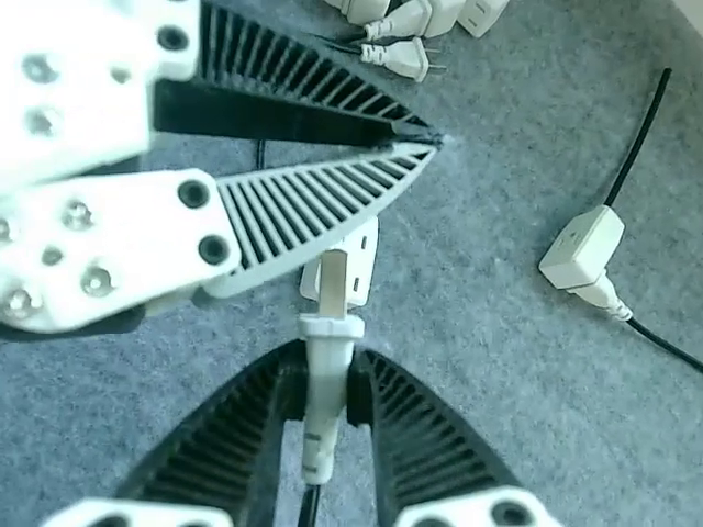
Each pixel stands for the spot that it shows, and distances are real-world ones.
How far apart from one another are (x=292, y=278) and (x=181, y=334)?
57 mm

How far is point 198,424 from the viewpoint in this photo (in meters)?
0.091

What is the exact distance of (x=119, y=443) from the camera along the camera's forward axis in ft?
0.687

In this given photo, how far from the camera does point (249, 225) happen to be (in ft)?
0.302

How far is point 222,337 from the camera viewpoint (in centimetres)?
23.0

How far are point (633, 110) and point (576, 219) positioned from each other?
10.6 cm

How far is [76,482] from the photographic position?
0.202 meters

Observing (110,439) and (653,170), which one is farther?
(653,170)

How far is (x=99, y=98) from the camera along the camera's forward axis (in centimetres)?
7.4

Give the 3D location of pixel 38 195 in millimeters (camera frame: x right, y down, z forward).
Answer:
(-44, -9, 67)

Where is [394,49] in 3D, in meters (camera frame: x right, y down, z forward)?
(0.018, -0.119, 0.276)

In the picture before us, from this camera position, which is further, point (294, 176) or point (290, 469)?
point (290, 469)

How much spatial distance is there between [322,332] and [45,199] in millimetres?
64

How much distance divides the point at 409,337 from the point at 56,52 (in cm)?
21.0

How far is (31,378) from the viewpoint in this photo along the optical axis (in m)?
0.205

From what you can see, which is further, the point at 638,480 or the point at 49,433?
the point at 638,480

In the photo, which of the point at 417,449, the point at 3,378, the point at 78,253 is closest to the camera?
the point at 78,253

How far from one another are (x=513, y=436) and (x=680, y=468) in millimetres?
115

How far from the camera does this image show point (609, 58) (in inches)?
13.50

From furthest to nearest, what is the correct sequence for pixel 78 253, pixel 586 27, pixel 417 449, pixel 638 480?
pixel 586 27
pixel 638 480
pixel 417 449
pixel 78 253

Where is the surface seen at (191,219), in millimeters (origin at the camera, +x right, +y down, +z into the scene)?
(-28, -7, 81)

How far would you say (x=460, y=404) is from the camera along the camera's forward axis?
25.8 cm

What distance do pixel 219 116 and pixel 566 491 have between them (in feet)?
0.868
